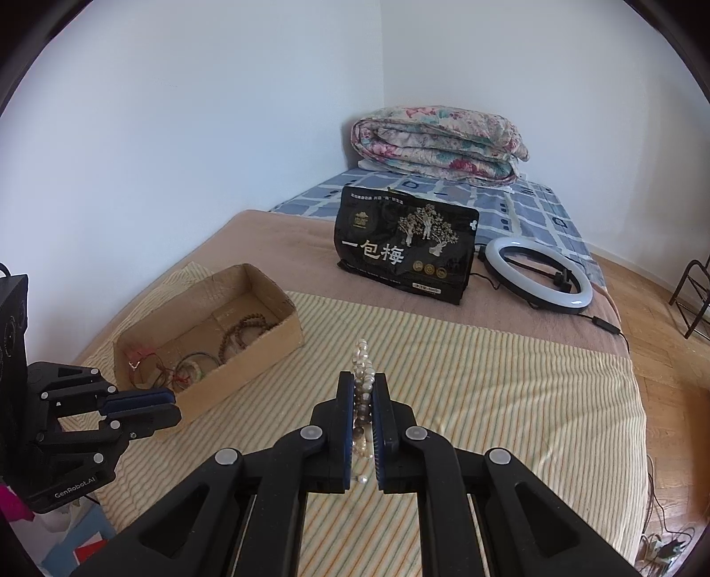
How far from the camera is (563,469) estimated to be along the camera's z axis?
20.2 centimetres

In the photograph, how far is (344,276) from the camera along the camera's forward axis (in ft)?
1.579

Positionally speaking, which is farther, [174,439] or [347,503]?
[174,439]

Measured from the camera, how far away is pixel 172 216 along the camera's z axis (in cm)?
51.6

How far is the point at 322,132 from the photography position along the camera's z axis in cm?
91.3

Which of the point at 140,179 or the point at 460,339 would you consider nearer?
the point at 460,339

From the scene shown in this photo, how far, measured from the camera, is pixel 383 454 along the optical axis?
7.3cm

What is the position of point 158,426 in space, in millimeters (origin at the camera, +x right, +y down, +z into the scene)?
(-127, 75, 129)

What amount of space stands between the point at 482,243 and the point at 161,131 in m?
0.790

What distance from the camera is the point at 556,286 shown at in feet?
1.445

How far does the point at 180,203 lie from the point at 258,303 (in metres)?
0.374

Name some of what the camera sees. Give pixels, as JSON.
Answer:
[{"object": "pearl necklace", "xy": [363, 377]}]

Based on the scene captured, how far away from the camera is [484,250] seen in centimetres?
50.1

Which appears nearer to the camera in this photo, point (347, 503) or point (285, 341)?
point (347, 503)

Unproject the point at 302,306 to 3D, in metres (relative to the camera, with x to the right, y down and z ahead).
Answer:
(-0.084, -0.003, 0.422)

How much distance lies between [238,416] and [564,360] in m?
0.446

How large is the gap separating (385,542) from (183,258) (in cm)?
70.2

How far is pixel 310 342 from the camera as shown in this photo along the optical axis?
368 millimetres
